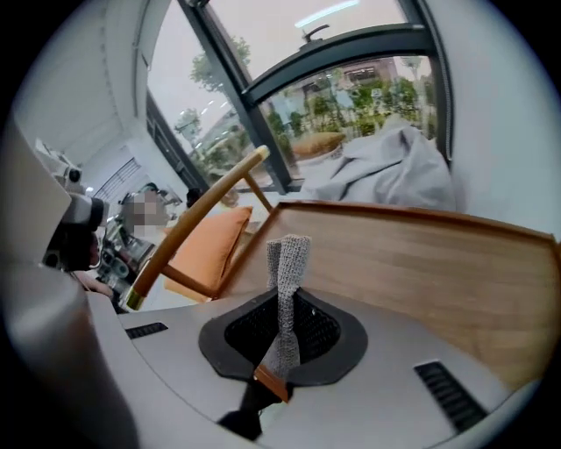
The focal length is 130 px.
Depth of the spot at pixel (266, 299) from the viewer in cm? about 8 centimeters
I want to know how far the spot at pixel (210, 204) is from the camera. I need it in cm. about 21 centimeters
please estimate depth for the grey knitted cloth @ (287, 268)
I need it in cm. about 10 centimeters
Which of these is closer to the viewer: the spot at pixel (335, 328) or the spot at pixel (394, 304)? the spot at pixel (335, 328)
